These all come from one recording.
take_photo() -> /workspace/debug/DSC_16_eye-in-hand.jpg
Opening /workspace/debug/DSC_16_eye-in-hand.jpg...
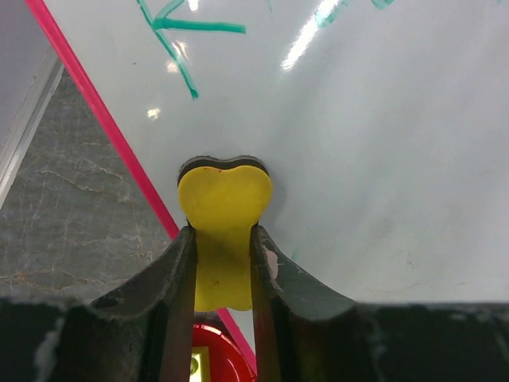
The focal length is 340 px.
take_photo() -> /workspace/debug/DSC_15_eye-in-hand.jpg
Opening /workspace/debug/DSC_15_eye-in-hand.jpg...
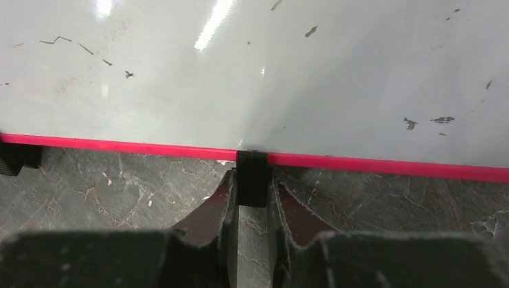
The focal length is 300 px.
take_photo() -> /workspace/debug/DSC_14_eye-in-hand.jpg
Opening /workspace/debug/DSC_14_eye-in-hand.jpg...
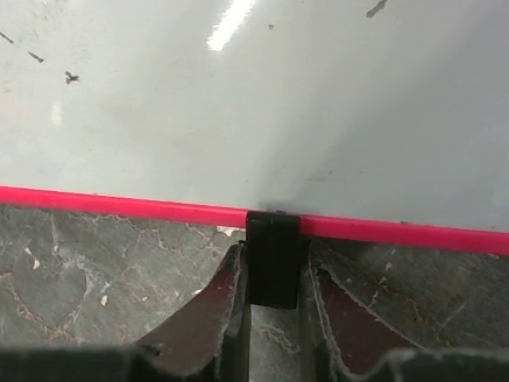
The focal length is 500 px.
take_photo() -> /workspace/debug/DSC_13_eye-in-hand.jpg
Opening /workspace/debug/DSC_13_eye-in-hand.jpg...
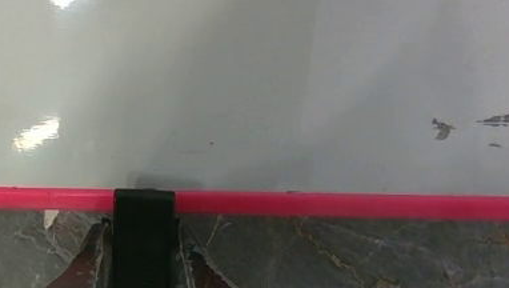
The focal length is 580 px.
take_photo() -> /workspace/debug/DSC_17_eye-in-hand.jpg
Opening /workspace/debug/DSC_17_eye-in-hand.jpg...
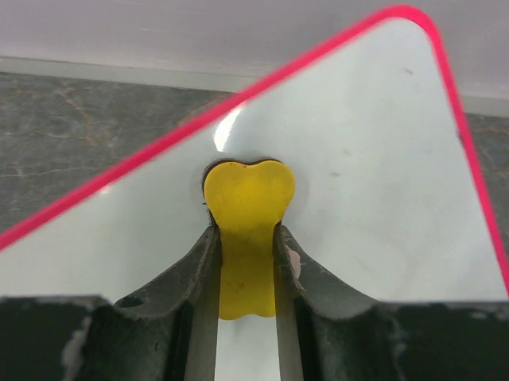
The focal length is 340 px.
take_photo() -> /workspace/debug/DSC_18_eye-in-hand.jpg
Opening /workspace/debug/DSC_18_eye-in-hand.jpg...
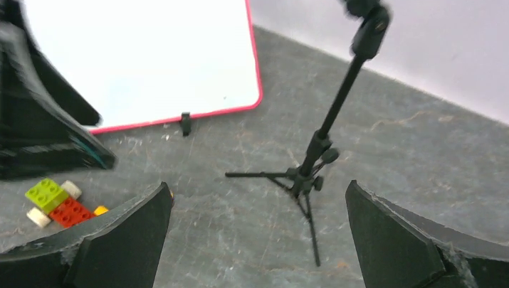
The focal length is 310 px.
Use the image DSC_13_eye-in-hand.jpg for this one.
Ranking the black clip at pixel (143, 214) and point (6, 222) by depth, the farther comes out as point (6, 222).
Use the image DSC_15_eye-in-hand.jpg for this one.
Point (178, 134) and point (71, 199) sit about 11 cm from each other.
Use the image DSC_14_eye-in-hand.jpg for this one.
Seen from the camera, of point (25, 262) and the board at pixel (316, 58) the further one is point (25, 262).
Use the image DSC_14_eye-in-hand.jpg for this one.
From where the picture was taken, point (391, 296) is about 14 cm away.
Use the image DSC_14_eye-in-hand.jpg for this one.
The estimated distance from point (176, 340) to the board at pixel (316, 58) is 7 cm.
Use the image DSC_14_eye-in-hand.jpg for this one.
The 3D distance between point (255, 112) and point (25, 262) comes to 12 cm.
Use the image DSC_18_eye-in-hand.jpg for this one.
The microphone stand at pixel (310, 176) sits 41 cm from the camera.
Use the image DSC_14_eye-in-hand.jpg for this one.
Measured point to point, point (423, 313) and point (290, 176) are 6 cm apart.
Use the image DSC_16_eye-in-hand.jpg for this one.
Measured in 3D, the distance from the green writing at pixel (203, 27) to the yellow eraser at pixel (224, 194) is 6 cm.
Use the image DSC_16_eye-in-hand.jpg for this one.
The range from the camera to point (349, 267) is 18 cm.
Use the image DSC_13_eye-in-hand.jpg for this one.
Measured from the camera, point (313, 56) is 13 cm away.
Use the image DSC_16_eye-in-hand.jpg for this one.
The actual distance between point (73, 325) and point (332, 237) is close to 15 cm.
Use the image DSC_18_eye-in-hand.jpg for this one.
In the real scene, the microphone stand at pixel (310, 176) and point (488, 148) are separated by 41 cm, point to point.
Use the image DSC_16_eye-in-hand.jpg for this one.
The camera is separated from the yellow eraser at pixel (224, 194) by 13 cm.
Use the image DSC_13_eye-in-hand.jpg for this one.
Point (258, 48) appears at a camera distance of 12 cm.
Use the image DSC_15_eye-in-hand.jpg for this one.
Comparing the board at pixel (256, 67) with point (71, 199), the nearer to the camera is the board at pixel (256, 67).
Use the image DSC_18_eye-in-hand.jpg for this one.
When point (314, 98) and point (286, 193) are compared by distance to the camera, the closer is point (286, 193).
